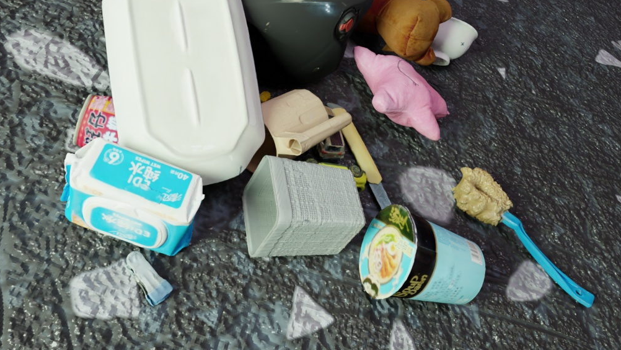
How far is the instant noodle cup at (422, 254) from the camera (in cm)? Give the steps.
Edge pixels: (358, 260), (485, 260)
Real size across the view ≈ 15.0 cm
Size in the image = 485 - 358 = 127 px
Focal length ≈ 570 px
Depth = focal length · real size / size in the image = 570 · 15.0 / 127 = 67.3 cm
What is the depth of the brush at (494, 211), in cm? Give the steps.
Edge pixels: (462, 175), (591, 306)
Real size across the view ≈ 26.2 cm
Size in the image = √((591 - 462)² + (306 - 175)²) = 184 px
Depth = focal length · real size / size in the image = 570 · 26.2 / 184 = 81.2 cm
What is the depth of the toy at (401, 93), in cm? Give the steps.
Edge pixels: (353, 50), (448, 113)
Real size across the view ≈ 17.7 cm
Size in the image = √((448 - 353)² + (113 - 50)²) = 114 px
Depth = focal length · real size / size in the image = 570 · 17.7 / 114 = 88.5 cm
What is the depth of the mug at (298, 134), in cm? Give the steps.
Edge pixels: (247, 166), (351, 122)
Real size across the view ≈ 14.1 cm
Size in the image = √((351 - 247)² + (166 - 122)²) = 113 px
Depth = focal length · real size / size in the image = 570 · 14.1 / 113 = 71.1 cm
